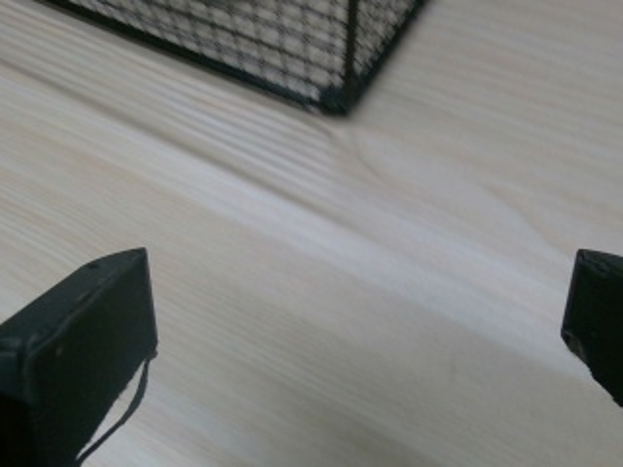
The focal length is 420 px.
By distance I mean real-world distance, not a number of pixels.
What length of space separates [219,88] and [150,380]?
0.152m

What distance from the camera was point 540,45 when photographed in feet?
0.797

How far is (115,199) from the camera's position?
0.658ft

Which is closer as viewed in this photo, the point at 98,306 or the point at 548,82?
the point at 98,306

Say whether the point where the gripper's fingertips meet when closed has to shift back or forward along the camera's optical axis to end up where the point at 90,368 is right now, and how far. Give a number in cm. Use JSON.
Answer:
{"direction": "back", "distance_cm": 4.6}

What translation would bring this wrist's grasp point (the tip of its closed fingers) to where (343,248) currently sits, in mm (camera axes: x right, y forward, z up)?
(3, 74, 0)

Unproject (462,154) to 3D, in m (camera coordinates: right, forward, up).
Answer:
(0.075, 0.208, 0.039)

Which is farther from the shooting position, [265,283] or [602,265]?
[265,283]

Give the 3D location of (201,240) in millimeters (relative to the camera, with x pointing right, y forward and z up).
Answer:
(-49, 190, -3)

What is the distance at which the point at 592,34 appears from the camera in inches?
9.72

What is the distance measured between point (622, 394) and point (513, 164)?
152 mm

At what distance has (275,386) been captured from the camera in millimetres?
161

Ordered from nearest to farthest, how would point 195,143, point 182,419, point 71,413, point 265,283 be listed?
point 71,413
point 182,419
point 265,283
point 195,143

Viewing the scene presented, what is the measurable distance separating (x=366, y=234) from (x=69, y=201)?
0.461ft

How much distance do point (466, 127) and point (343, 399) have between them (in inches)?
5.79

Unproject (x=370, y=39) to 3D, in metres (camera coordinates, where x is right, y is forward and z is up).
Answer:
(0.034, 0.241, 0.111)

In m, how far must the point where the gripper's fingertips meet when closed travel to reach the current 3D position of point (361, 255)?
0.073

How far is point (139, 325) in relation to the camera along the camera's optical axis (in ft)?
0.265

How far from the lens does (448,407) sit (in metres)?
0.157

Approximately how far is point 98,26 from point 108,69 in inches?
1.58

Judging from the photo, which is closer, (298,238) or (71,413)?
(71,413)

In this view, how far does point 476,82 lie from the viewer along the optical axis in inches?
9.07

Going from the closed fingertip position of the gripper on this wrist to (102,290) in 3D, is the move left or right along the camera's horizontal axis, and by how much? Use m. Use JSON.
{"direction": "left", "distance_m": 0.045}

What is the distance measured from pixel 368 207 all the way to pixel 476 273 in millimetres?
55

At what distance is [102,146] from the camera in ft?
0.707

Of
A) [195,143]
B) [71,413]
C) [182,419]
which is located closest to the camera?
[71,413]

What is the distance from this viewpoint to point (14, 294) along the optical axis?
7.09 inches
